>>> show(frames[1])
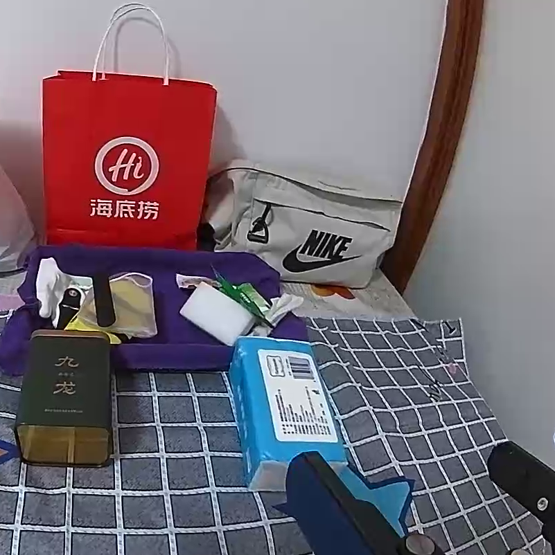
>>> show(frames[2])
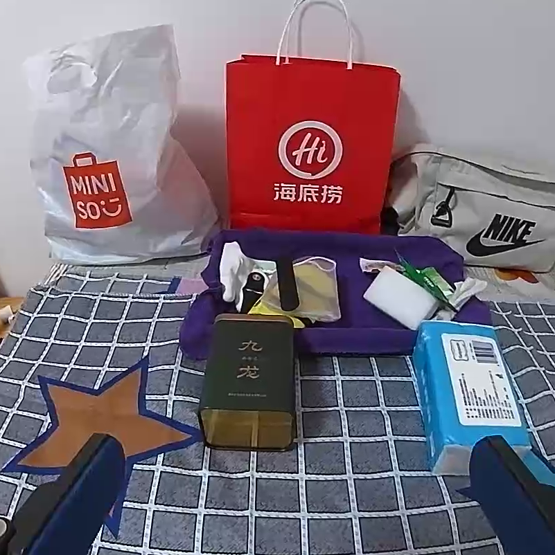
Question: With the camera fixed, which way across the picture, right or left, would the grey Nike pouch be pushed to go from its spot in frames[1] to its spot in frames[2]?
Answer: right

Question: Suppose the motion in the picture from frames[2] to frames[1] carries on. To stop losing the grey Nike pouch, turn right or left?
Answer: left

